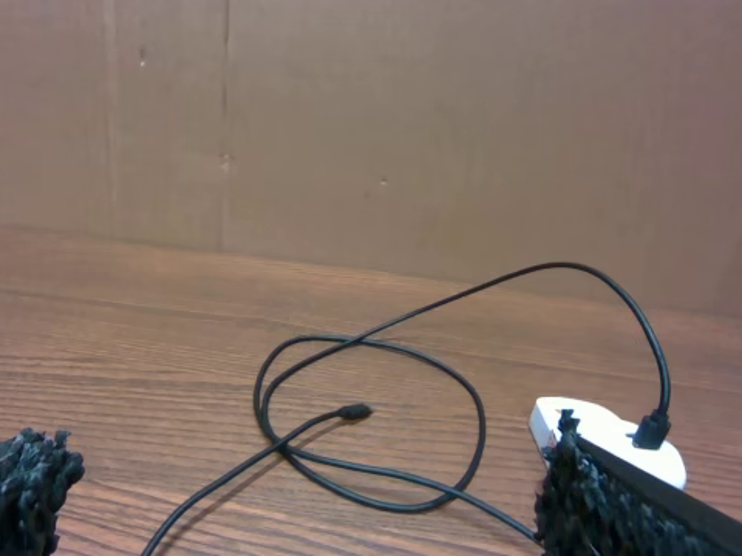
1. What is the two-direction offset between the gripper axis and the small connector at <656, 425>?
The gripper should go 19.7 cm right and 12.4 cm down.
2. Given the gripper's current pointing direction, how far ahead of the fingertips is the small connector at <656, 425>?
About 15.2 cm.
